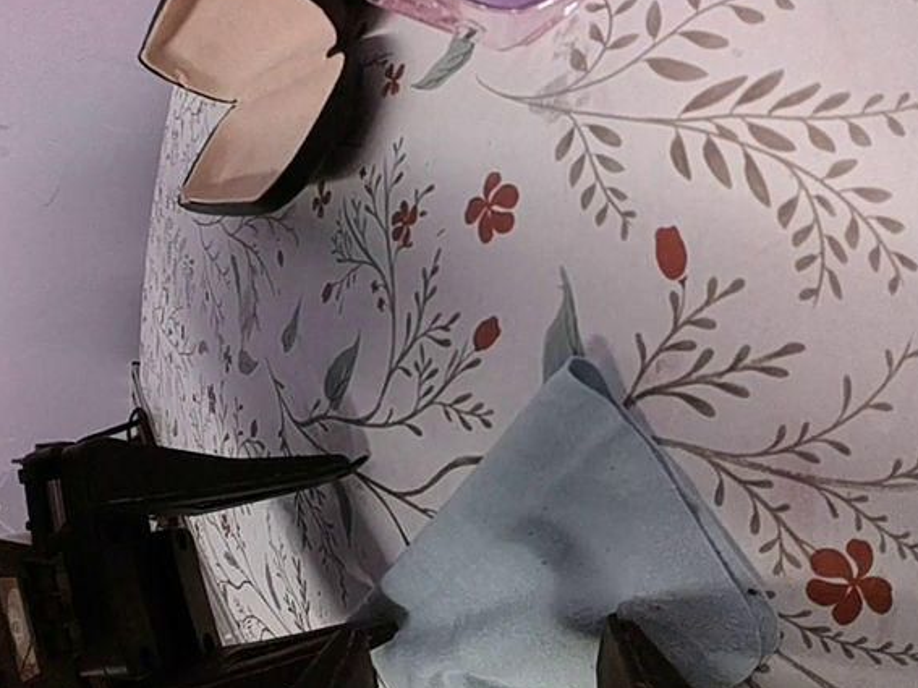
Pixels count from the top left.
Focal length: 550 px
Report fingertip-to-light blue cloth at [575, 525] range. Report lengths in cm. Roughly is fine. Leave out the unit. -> 3
